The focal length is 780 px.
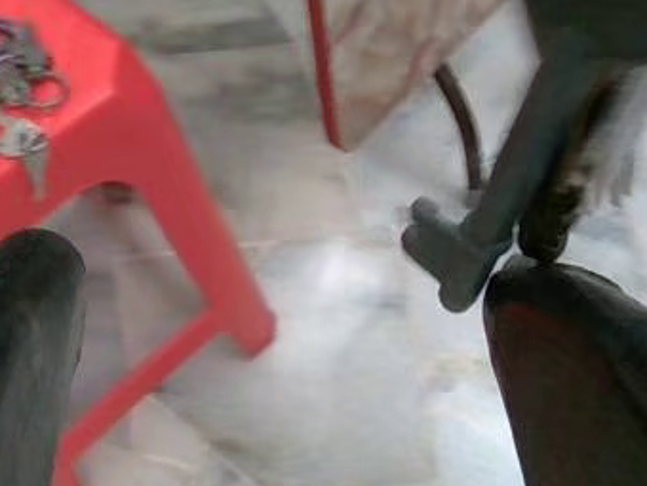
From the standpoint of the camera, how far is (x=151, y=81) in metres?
0.557

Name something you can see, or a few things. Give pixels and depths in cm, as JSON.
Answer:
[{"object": "dark keys", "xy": [604, 29], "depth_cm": 9.5}]

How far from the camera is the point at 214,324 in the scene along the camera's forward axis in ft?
2.567

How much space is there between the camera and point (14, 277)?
0.078 meters

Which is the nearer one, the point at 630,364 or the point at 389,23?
the point at 630,364

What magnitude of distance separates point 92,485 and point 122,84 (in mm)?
484

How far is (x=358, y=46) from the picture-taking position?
649 millimetres

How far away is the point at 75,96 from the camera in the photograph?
0.515 metres

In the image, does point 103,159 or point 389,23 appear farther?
point 389,23

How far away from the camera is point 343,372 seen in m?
0.879

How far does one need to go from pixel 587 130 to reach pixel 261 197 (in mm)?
895

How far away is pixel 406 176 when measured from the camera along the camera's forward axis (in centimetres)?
100.8

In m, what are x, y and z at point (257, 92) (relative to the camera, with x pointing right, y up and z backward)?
(-0.093, 0.208, -1.067)

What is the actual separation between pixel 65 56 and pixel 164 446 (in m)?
0.470

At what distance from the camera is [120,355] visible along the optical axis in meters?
0.879

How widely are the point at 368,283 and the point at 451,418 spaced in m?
0.185

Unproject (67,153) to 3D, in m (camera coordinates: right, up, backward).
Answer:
(-0.174, 0.061, -0.509)

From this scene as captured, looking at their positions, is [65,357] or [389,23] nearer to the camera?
[65,357]
